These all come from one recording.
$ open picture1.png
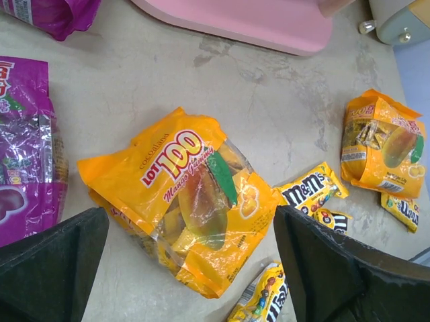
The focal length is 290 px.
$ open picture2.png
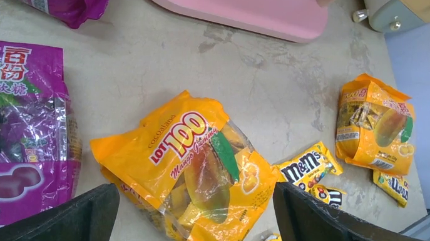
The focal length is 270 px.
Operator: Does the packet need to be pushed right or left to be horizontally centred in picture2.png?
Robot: left
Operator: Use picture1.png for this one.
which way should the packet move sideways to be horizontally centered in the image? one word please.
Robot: left
